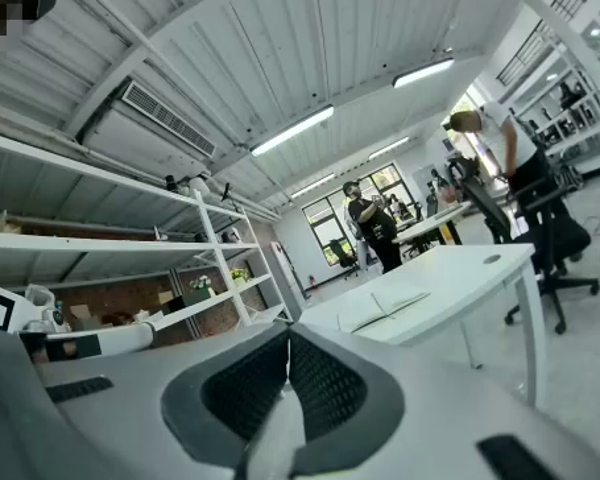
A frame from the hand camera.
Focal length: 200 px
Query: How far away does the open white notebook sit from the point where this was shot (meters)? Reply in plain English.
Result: From the viewpoint of this photo, the open white notebook is 0.58 m away.
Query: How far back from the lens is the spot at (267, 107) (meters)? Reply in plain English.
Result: The spot at (267, 107) sits 2.20 m from the camera.
